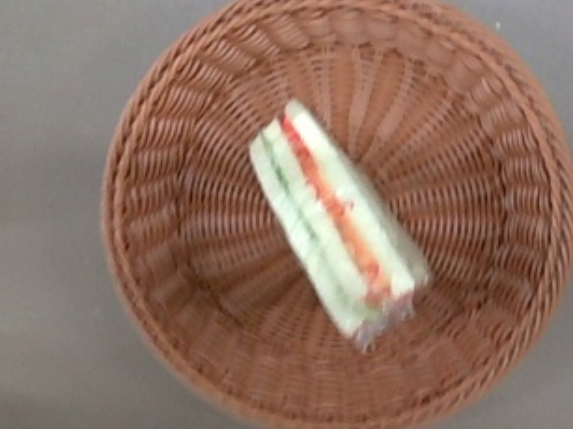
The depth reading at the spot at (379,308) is 0.382 m.
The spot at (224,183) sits 0.489 m from the camera.
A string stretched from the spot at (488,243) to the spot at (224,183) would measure 0.182 m.
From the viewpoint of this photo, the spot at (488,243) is 0.482 m away.
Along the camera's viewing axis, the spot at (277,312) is 0.510 m out.
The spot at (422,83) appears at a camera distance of 0.460 m.
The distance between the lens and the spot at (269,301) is 0.508 m.
